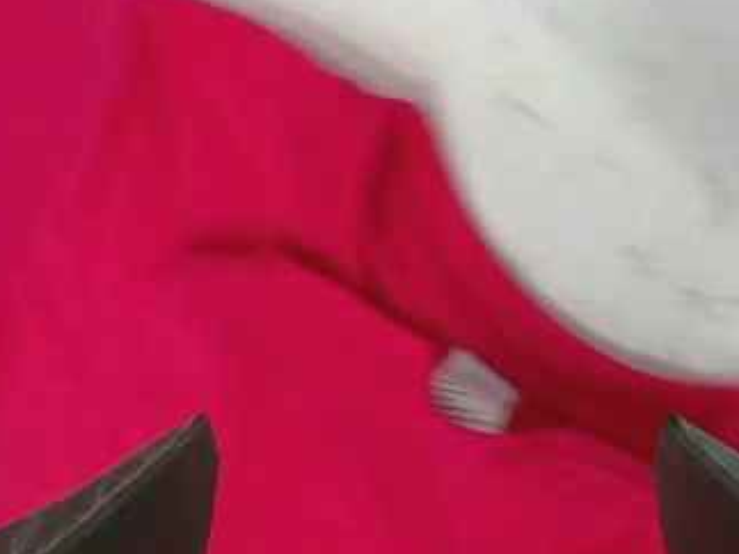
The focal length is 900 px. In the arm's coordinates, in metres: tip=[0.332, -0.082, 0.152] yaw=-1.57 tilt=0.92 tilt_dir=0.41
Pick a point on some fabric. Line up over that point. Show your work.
Fabric: pixel (136, 220)
Spot straight below the gripper: (648, 367)
Error right in the picture ≈ -0.202 m
Error up in the picture ≈ 0.050 m
Picture right, in the arm's axes = (cos(yaw), sin(yaw)) = (cos(-1.57), sin(-1.57)) = (0.001, -1.000)
Picture up, in the arm's axes = (-sin(yaw), cos(yaw)) = (1.000, 0.001)
Move = error right * picture right + error up * picture up = -0.202 * (0.001, -1.000) + 0.050 * (1.000, 0.001) = (0.050, 0.202) m
New position = tip + move = (0.332, -0.082) + (0.050, 0.202) = (0.382, 0.120) m
Length of the move = sqrt(0.050^2 + 0.202^2) = 0.208 m
Lined up already (within 0.02 m)? 0.208 >= 0.02, so no
